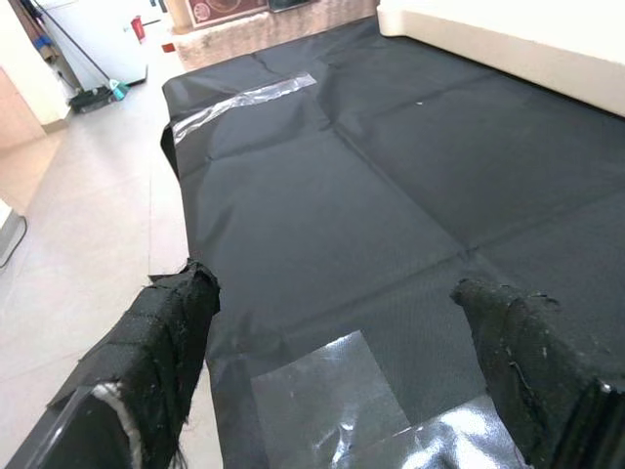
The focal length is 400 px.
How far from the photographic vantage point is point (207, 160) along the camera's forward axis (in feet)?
1.24

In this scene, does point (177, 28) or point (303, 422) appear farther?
point (177, 28)

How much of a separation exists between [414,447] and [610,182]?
7.92 inches

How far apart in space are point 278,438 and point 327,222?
0.466 feet

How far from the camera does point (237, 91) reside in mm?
514

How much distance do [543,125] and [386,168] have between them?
0.411ft

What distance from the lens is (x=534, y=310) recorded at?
7.5cm

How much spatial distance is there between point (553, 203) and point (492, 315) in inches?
7.26

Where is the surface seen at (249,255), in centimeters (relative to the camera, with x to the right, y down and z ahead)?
(-4.2, 1.3, 26.2)

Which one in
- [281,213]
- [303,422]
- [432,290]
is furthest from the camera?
[281,213]

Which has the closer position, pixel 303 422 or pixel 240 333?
pixel 303 422

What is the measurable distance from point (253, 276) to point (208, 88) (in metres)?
0.40

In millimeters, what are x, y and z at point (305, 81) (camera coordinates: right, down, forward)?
(-10, -189, 486)

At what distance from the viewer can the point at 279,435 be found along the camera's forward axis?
6.62 inches

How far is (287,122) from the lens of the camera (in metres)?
0.41

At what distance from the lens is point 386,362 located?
0.18m

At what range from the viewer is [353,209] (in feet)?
0.90

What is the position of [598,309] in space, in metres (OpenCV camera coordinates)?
(0.128, 0.033, 0.178)

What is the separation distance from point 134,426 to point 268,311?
0.16 m

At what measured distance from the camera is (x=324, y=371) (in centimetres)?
18.6

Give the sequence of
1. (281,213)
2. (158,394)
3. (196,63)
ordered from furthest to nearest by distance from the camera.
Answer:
(196,63)
(281,213)
(158,394)

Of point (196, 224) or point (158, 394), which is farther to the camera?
point (196, 224)

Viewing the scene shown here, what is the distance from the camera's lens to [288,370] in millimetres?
190
